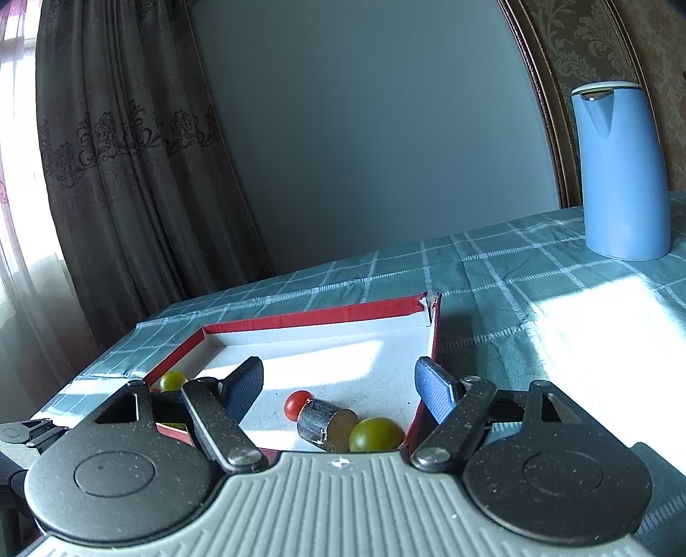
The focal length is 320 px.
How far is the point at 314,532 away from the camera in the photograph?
1.51 inches

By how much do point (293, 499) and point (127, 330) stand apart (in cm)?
113.5

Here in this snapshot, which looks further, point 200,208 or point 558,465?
point 200,208

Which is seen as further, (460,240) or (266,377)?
(460,240)

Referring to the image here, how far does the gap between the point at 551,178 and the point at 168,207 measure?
4.244 feet

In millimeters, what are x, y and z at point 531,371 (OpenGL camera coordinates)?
(147, -66, -207)

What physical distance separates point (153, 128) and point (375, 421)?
47.62 inches

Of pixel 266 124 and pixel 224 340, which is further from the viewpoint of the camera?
pixel 266 124

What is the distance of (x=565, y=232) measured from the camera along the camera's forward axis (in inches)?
17.02

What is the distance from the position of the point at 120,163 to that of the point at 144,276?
1.272ft

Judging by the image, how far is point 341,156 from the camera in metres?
1.12

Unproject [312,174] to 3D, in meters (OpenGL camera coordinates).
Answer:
(-0.103, 0.429, -1.197)

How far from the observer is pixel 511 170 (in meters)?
0.87

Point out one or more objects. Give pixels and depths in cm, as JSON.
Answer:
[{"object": "dark chunk", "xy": [326, 422], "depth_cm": 19.4}]

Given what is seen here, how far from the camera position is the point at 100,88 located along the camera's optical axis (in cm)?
71.2

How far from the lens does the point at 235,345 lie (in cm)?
41.8

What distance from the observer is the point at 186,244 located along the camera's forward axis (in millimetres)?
1065

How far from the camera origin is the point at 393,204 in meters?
1.11
